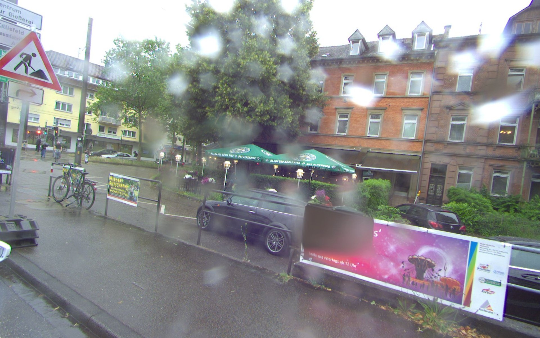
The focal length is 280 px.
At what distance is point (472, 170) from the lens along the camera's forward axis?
20657 millimetres

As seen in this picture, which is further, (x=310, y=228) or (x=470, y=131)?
(x=470, y=131)

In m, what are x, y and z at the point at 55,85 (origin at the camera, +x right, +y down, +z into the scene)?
(-3.26, -1.33, 4.20)

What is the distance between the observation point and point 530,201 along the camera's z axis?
1785cm

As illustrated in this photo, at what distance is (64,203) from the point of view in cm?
780

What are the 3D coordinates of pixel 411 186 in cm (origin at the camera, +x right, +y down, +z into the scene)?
(1140, 76, 2254)

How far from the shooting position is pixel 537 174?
18.9 m

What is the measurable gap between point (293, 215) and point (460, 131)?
21087 mm

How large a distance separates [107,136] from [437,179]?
175 feet

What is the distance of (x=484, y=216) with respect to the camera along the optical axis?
15074 millimetres

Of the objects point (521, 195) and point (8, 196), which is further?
point (521, 195)

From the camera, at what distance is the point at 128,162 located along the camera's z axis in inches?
1381

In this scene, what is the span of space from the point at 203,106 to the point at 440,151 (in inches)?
721

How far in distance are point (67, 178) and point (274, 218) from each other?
19.1ft

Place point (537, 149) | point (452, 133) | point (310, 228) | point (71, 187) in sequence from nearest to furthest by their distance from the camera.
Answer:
point (310, 228) < point (71, 187) < point (537, 149) < point (452, 133)

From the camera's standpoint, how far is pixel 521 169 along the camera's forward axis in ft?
63.2

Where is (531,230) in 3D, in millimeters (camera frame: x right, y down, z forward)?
(12858, 2548, 13716)

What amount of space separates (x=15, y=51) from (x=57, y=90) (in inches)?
24.9

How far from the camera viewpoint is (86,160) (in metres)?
28.3

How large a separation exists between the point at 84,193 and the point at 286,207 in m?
5.52

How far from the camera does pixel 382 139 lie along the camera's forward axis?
933 inches

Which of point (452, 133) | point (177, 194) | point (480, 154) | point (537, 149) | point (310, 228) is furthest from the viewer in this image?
point (452, 133)

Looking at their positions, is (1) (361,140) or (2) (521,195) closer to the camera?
(2) (521,195)
